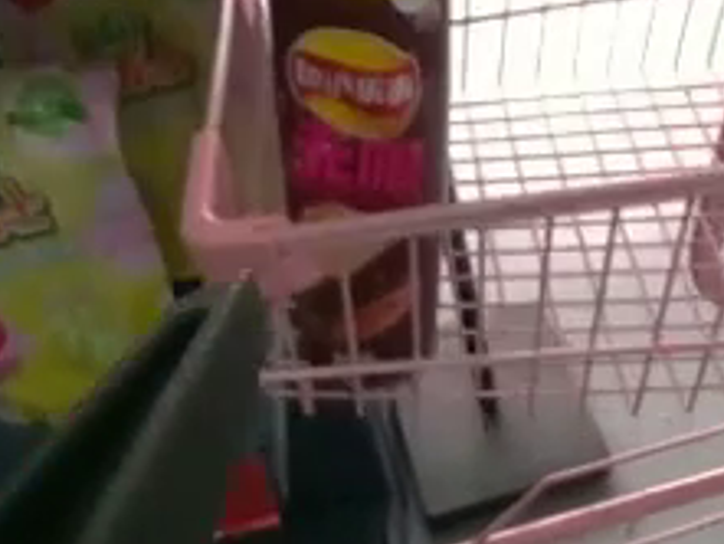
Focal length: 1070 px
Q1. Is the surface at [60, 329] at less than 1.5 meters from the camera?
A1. yep

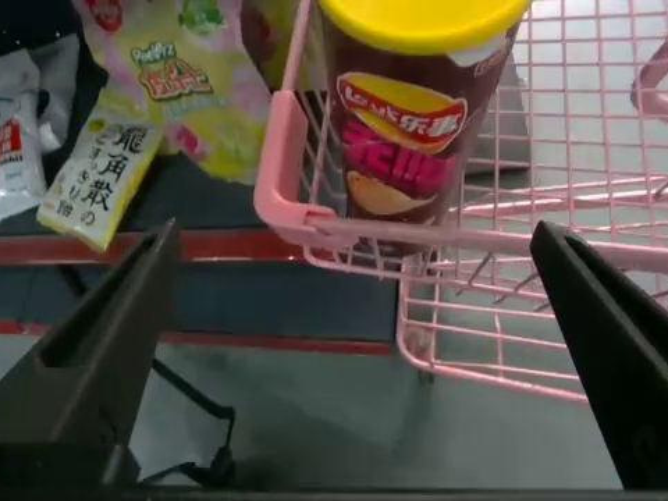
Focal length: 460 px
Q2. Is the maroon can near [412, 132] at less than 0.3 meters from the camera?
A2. yep

